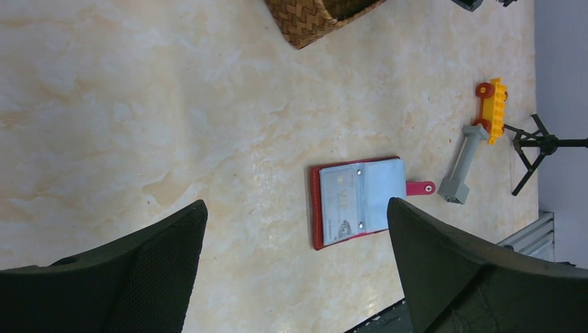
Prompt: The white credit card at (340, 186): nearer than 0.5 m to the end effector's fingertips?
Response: Yes

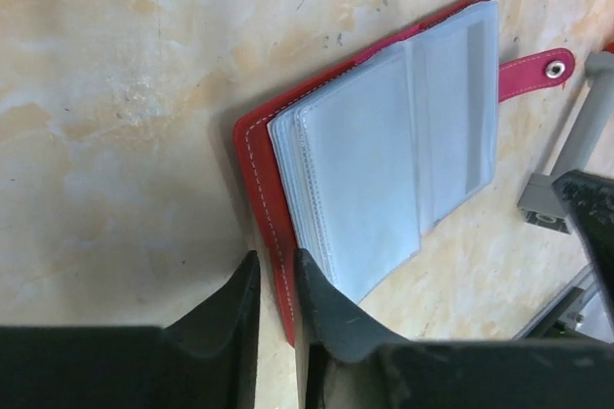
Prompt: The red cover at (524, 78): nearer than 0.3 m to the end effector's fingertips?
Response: Yes

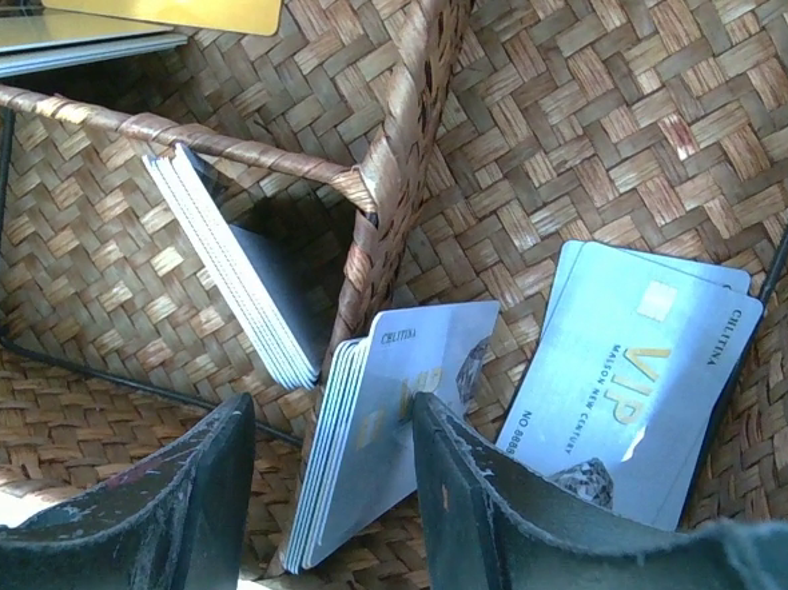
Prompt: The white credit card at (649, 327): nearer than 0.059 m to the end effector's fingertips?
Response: No

